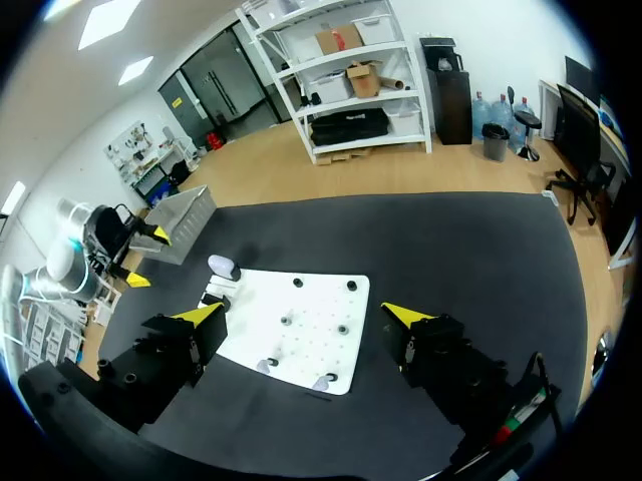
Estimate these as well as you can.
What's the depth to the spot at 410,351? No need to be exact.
7 cm
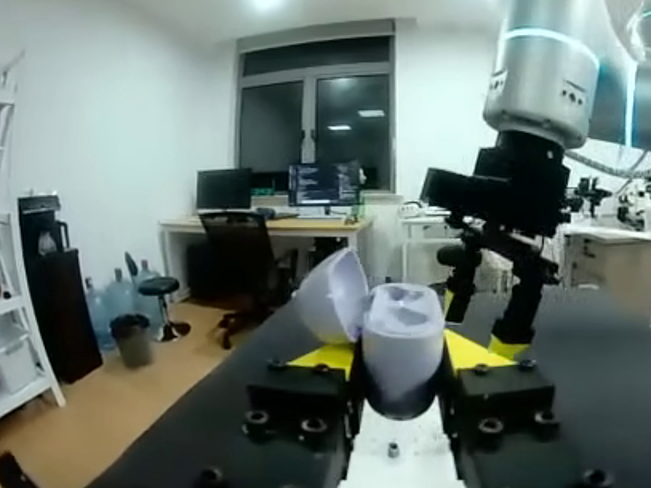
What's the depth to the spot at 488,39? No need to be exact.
229 cm
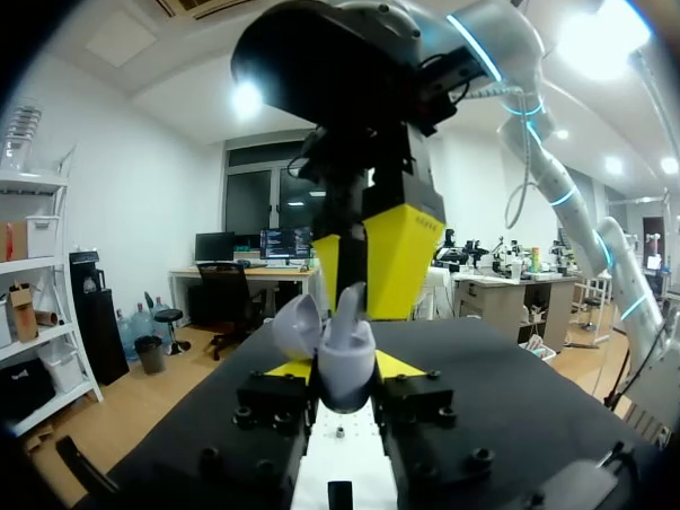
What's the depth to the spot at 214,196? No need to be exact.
297 cm
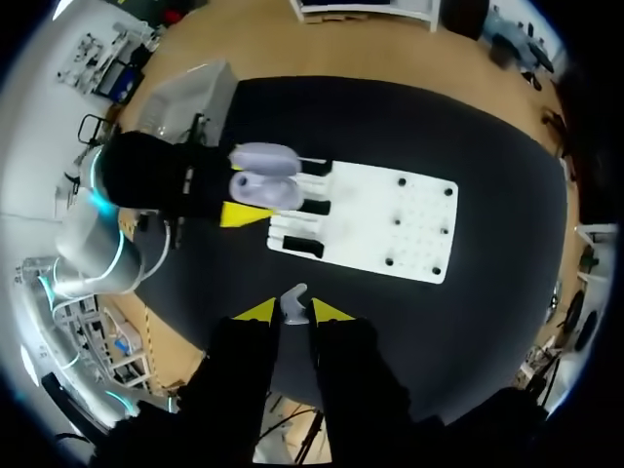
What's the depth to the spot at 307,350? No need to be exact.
33 cm
